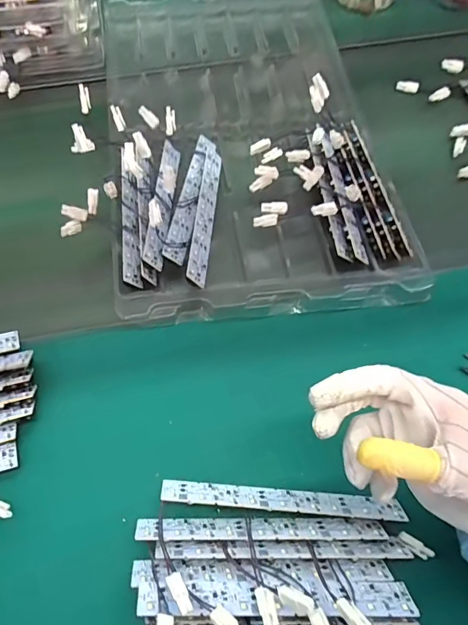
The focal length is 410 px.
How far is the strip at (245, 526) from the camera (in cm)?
32.6
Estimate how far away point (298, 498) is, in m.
0.33
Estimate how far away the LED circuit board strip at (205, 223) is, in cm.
44.4
